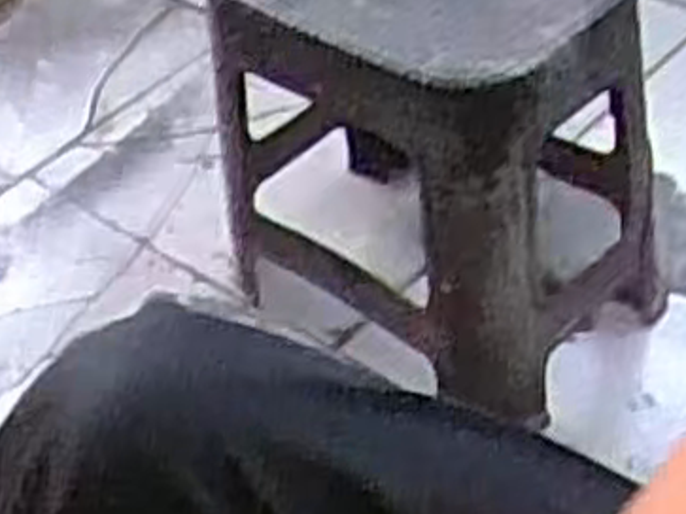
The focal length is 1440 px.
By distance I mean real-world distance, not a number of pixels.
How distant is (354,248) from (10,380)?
1.108 feet

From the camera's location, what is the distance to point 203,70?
145.1 cm

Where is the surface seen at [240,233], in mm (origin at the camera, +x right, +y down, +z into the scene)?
(-80, -18, 1128)

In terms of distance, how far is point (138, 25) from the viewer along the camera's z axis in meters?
1.559

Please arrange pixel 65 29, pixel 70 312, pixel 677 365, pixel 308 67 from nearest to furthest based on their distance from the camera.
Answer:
pixel 308 67, pixel 677 365, pixel 70 312, pixel 65 29

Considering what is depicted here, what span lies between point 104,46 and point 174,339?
1.101 meters

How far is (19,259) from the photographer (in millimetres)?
1284

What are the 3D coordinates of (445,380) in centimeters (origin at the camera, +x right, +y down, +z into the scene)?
(7.4, 8.9, 103.8)

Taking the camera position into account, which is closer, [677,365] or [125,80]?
[677,365]

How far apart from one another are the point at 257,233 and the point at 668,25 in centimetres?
52.5

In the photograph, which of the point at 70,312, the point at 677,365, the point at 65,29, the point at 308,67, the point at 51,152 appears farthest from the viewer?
the point at 65,29

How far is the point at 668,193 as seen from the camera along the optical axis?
1.240 meters

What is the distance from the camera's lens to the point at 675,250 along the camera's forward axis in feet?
3.927

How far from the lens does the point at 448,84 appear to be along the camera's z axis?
93.0 centimetres

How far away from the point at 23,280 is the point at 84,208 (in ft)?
0.322

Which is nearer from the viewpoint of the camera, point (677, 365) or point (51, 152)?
point (677, 365)

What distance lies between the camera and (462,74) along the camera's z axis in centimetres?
93.2

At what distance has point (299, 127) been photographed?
4.002ft

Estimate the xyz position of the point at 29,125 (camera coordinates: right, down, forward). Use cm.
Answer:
(-31.0, -12.9, 143.3)

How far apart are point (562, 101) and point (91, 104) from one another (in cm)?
63.8

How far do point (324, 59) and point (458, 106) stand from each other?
0.376ft

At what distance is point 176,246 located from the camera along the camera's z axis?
50.04 inches

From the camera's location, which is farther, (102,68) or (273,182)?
(102,68)
